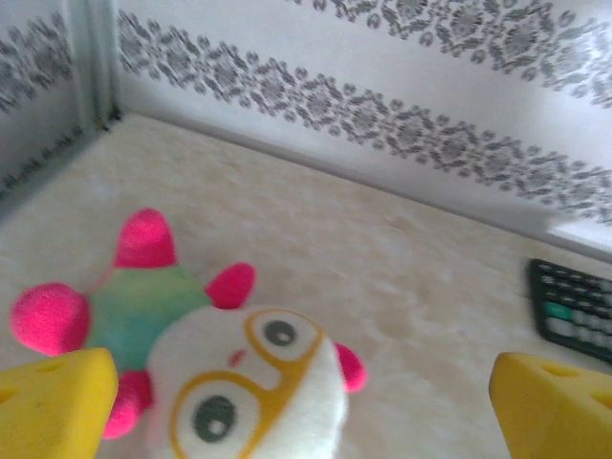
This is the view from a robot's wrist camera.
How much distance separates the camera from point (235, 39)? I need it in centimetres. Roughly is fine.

43 centimetres

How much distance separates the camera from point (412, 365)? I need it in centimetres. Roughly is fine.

32 centimetres

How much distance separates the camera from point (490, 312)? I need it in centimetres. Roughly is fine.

39 centimetres

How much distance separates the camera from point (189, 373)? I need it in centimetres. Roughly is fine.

20 centimetres

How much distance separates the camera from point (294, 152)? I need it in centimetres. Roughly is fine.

51 centimetres

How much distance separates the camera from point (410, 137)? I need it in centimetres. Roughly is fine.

47 centimetres

